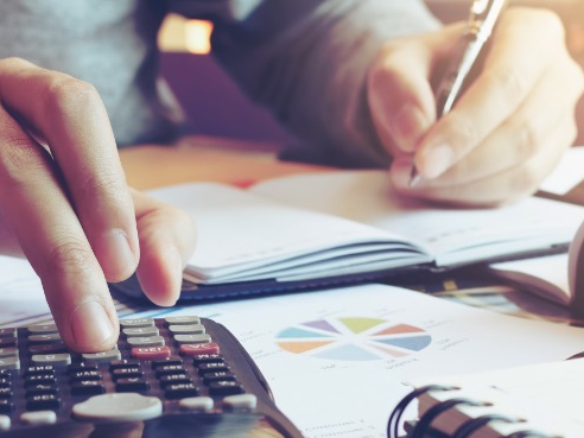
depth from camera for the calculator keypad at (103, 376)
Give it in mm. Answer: 364
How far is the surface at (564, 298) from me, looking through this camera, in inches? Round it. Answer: 18
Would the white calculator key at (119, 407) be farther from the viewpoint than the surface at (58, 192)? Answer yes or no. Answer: no
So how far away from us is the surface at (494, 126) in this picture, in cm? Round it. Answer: 54
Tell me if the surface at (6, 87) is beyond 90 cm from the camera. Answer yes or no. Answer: no
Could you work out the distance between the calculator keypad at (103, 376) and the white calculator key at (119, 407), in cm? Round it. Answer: 2
